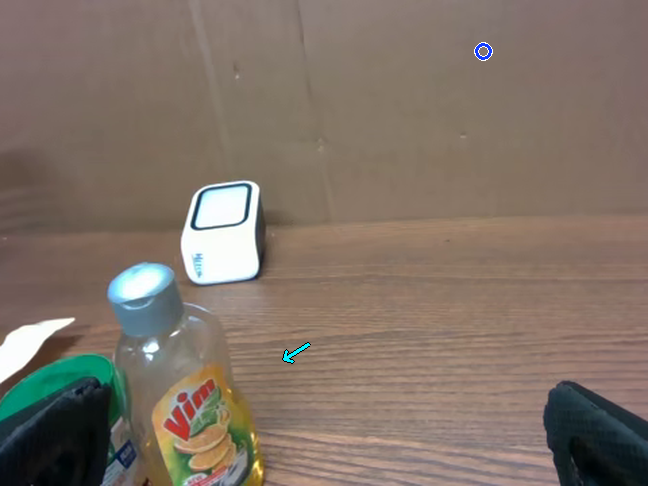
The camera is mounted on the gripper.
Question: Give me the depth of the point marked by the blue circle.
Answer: 511 millimeters

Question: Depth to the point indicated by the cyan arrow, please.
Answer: 393 millimeters

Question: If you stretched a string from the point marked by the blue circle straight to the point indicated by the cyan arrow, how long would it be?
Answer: 418 millimeters

